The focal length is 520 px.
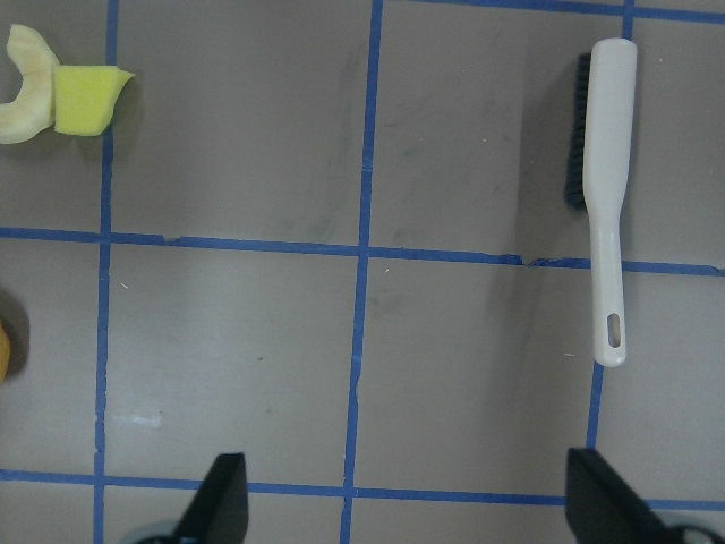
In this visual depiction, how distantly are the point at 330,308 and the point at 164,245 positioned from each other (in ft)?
0.550

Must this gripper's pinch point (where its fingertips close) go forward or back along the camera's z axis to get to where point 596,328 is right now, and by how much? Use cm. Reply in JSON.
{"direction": "forward", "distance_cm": 29.8}

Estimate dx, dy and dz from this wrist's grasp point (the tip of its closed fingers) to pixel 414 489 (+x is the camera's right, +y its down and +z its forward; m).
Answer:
(0.034, 0.159, 0.361)

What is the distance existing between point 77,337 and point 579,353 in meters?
0.486

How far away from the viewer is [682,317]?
0.513 metres

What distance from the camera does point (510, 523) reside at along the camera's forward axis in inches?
20.69

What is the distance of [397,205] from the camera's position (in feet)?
1.634

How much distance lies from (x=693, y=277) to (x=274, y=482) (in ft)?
1.503

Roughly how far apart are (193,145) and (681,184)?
467mm

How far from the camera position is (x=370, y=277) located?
1.650ft

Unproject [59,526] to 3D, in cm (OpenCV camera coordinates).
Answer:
(-30.8, 25.6, 51.6)

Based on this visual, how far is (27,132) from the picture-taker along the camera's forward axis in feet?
1.537

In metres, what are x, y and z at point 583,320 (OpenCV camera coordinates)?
(0.210, 0.051, 0.512)

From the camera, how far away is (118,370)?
505 mm

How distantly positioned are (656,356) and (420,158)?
30.3cm

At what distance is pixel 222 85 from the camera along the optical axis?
1.593 feet

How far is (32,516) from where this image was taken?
0.514 metres

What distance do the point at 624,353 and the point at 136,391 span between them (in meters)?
0.451

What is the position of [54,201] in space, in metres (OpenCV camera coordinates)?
(-0.296, -0.063, 0.492)

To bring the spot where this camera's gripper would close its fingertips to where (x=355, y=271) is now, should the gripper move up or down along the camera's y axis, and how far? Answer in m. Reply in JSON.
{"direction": "up", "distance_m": 0.057}

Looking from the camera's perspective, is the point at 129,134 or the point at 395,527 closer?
the point at 129,134

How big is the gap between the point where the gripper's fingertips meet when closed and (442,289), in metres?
0.353

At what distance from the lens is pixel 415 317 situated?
507 millimetres
